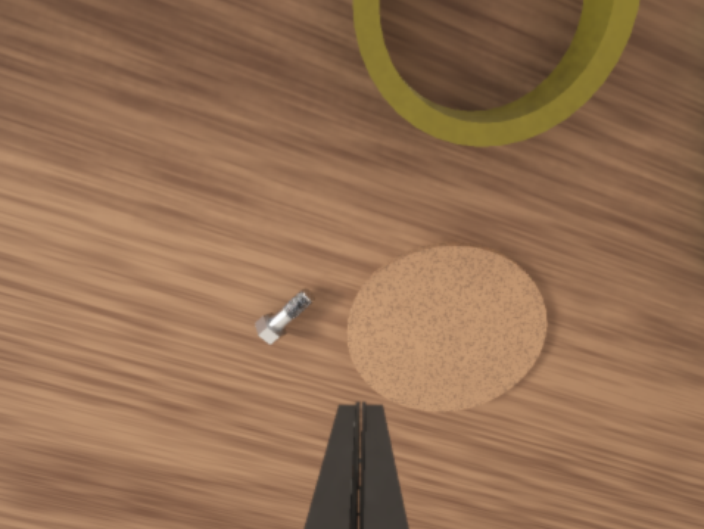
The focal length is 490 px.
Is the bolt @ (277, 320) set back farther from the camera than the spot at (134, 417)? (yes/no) no
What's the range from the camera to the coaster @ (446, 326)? Approximately 0.232 m.
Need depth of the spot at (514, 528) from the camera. Approximately 0.305 m.
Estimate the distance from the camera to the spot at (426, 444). About 0.273 m.
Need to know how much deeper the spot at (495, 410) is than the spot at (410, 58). About 0.081 m further away.
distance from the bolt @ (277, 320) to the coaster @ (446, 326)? roughly 0.080 m
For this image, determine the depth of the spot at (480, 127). It's roughly 0.168 m from the lens.
